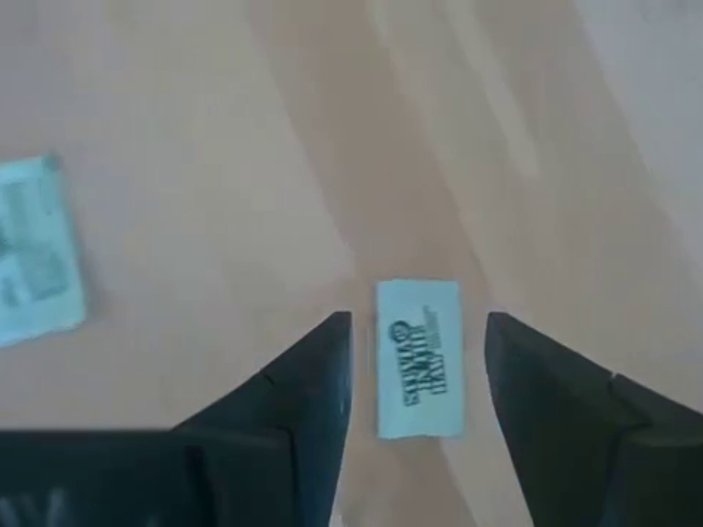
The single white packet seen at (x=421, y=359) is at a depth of nineteen centimetres.
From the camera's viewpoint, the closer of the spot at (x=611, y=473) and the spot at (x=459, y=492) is the spot at (x=611, y=473).
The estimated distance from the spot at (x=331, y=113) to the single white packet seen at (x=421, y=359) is ten centimetres.
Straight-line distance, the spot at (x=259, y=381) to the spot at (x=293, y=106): fourteen centimetres.
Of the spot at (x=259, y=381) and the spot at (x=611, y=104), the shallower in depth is the spot at (x=259, y=381).
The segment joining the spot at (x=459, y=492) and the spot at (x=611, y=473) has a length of fifteen centimetres.
